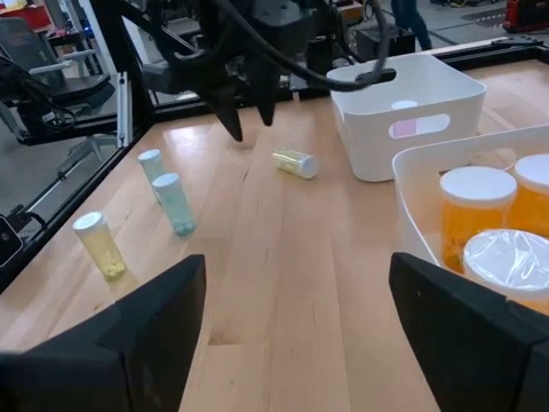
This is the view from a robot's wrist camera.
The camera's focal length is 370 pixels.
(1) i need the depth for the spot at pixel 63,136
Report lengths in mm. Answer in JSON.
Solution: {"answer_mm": 812}
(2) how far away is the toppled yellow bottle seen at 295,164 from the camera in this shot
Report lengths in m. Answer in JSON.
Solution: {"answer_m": 0.446}
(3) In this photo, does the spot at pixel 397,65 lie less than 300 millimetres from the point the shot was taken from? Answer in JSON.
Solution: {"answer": false}
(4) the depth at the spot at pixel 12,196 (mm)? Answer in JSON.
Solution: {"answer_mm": 2660}
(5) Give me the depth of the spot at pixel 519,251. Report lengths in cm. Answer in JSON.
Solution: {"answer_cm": 19.3}
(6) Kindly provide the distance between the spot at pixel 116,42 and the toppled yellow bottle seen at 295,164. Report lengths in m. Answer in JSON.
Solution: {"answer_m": 0.477}
